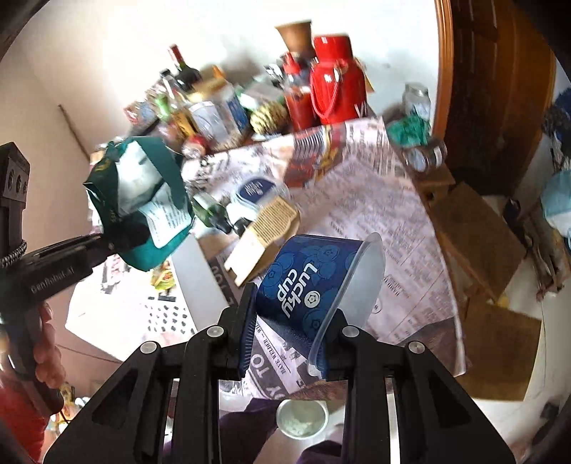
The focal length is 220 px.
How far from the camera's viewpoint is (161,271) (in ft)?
0.996

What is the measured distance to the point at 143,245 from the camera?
0.506ft

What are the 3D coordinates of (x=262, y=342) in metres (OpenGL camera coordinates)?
(-0.018, -0.120, -0.227)

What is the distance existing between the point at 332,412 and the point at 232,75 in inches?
51.00

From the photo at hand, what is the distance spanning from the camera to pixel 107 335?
0.287m

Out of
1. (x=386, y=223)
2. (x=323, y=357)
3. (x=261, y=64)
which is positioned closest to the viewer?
(x=323, y=357)

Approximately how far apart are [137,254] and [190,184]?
247 mm

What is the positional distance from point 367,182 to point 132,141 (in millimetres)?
305

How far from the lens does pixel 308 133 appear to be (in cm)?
39.6

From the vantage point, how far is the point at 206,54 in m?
0.493

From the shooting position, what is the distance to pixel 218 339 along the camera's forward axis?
0.235ft

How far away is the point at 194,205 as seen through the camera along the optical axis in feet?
1.078

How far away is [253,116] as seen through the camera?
1.388 feet

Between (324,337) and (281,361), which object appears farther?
(281,361)

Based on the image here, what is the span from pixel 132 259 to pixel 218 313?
12.2cm

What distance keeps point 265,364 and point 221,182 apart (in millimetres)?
325

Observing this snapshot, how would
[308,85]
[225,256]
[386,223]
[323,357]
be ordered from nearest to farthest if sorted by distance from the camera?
[323,357] < [386,223] < [225,256] < [308,85]

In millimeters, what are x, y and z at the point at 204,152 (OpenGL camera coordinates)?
(-173, 194, -467)

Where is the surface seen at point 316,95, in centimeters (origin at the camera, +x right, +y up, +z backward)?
(7.1, 26.9, -35.4)

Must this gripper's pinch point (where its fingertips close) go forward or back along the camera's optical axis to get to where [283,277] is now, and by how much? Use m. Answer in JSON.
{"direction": "back", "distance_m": 0.034}

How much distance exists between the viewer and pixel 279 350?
0.713 ft

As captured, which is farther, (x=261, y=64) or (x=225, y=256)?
(x=261, y=64)

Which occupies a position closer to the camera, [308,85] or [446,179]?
[308,85]

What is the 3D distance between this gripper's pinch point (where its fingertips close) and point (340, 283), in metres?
0.060

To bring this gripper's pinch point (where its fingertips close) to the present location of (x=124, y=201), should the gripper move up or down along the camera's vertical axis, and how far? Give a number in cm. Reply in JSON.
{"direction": "up", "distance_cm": 6.2}

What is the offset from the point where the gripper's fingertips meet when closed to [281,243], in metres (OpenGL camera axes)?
(0.001, 0.028, -0.128)

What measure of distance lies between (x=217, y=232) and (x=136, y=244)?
19.0 cm
